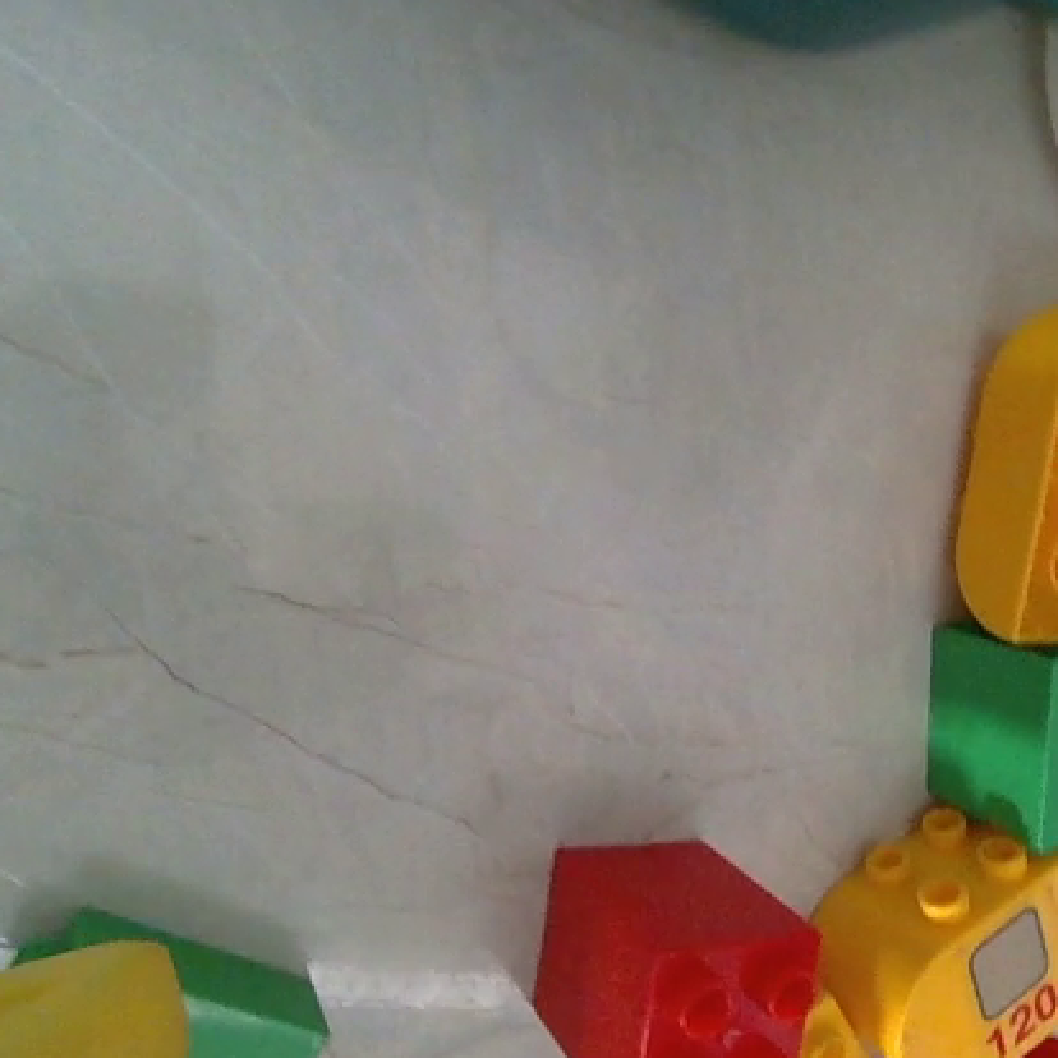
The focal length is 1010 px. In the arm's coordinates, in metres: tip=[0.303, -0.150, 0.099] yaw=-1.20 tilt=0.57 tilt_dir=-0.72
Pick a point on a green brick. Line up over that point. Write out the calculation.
Green brick: at (259, 1031)
Where the gripper would land: (399, 747)
Error right in the image ≈ -0.026 m
Error up in the image ≈ -0.035 m
Image right, in the arm's axes = (cos(yaw), sin(yaw)) = (cos(-1.20), sin(-1.20)) = (0.362, -0.932)
Image up, in the arm's axes = (-sin(yaw), cos(yaw)) = (0.932, 0.362)
Move = error right * image right + error up * image up = -0.026 * (0.362, -0.932) + (-0.035) * (0.932, 0.362) = (-0.042, 0.012) m
Target = tip + move = (0.303, -0.150) + (-0.042, 0.012) = (0.261, -0.138) m
Distance to move = sqrt((-0.042)^2 + 0.012^2) = 0.044 m
Already lined up (within 0.02 m)? 0.044 >= 0.02, so no
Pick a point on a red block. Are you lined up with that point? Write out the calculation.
Red block: at (673, 987)
Where the gripper would land: (399, 747)
Error right in the image ≈ 0.029 m
Error up in the image ≈ -0.031 m
Image right, in the arm's axes = (cos(yaw), sin(yaw)) = (cos(-1.20), sin(-1.20)) = (0.362, -0.932)
Image up, in the arm's axes = (-sin(yaw), cos(yaw)) = (0.932, 0.362)
Move = error right * image right + error up * image up = 0.029 * (0.362, -0.932) + (-0.031) * (0.932, 0.362) = (-0.018, -0.038) m
Target = tip + move = (0.303, -0.150) + (-0.018, -0.038) = (0.285, -0.188) m
Distance to move = sqrt((-0.018)^2 + (-0.038)^2) = 0.042 m
Lined up (within 0.02 m)? 0.042 >= 0.02, so no
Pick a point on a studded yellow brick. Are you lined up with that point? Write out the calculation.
Studded yellow brick: at (969, 944)
Where the gripper would land: (399, 747)
Error right in the image ≈ 0.097 m
Error up in the image ≈ -0.048 m
Image right, in the arm's axes = (cos(yaw), sin(yaw)) = (cos(-1.20), sin(-1.20)) = (0.362, -0.932)
Image up, in the arm's axes = (-sin(yaw), cos(yaw)) = (0.932, 0.362)
Move = error right * image right + error up * image up = 0.097 * (0.362, -0.932) + (-0.048) * (0.932, 0.362) = (-0.010, -0.108) m
Target = tip + move = (0.303, -0.150) + (-0.010, -0.108) = (0.293, -0.258) m
Distance to move = sqrt((-0.010)^2 + (-0.108)^2) = 0.108 m
Lined up (within 0.02 m)? 0.108 >= 0.02, so no
